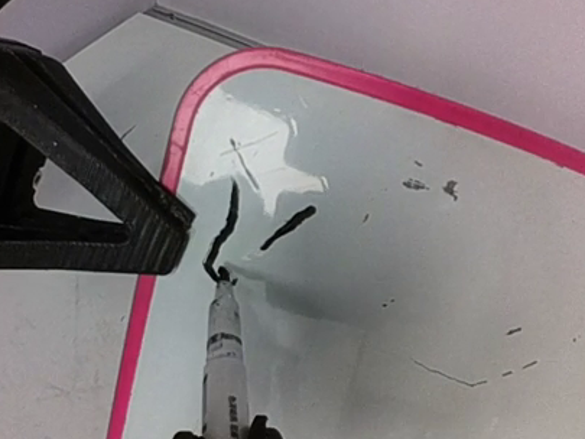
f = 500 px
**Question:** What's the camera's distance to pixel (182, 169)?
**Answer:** Roughly 13.9 cm.

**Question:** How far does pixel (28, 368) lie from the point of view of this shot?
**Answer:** Roughly 32.0 cm.

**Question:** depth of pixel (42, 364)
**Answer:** Roughly 32.5 cm.

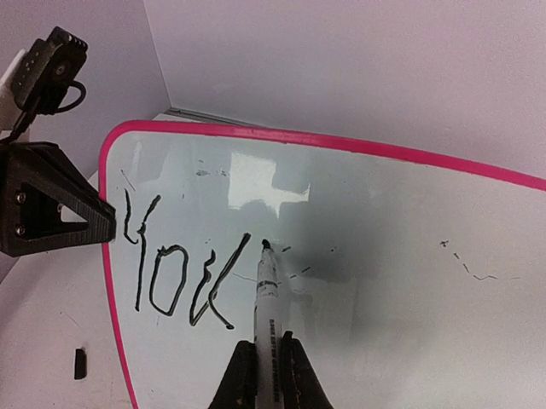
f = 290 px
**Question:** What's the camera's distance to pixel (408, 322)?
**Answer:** Roughly 13.4 cm.

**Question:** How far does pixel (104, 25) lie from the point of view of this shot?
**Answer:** Roughly 44.6 cm.

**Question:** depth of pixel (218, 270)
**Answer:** Roughly 14.9 cm.

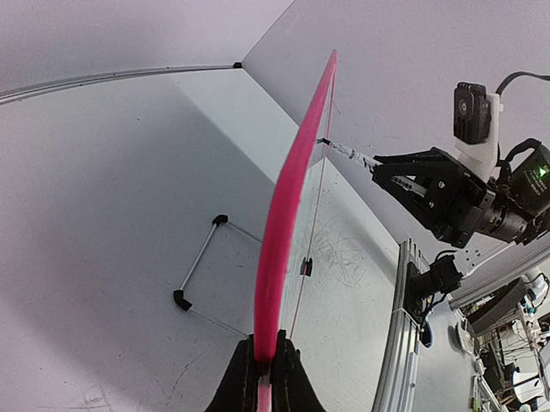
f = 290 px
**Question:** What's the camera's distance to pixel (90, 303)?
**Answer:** Roughly 24.0 cm.

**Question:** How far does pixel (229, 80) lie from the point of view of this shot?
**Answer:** Roughly 70.4 cm.

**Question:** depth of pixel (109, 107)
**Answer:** Roughly 39.6 cm.

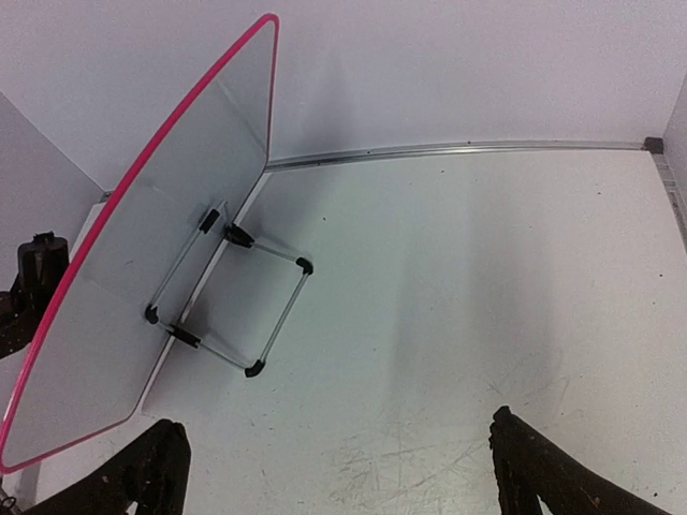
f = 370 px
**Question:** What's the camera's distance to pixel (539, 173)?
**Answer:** Roughly 41.8 cm.

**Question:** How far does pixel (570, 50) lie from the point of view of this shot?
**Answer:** Roughly 32.3 cm.

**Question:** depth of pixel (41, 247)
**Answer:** Roughly 35.5 cm.

